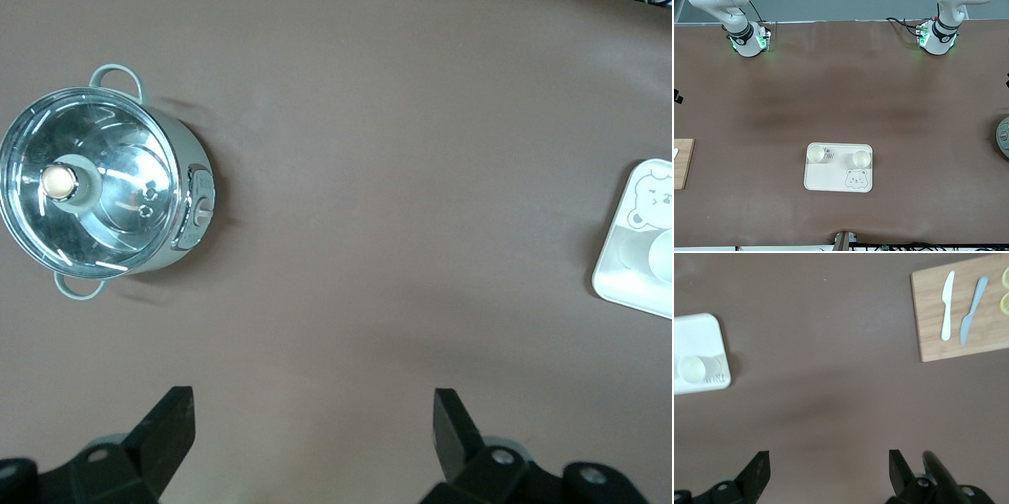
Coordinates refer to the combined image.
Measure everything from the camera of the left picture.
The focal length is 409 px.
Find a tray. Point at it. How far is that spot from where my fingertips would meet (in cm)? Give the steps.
Where the fingertips would meet: at (313, 410), depth ~ 16.4 cm
Tray: at (630, 289), depth ~ 61.6 cm
Forward = object depth - fingertip depth = 61.6 - 16.4 = 45.2 cm
Right of the fingertips ~ 45.5 cm
Down from the fingertips ~ -1.2 cm
Total distance = sqrt(forward**2 + right**2 + down**2) = sqrt(45.2**2 + 45.5**2 + (-1.2)**2) = 64.1 cm
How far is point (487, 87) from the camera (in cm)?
60.9
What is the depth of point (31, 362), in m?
0.684
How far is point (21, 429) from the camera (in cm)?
69.6
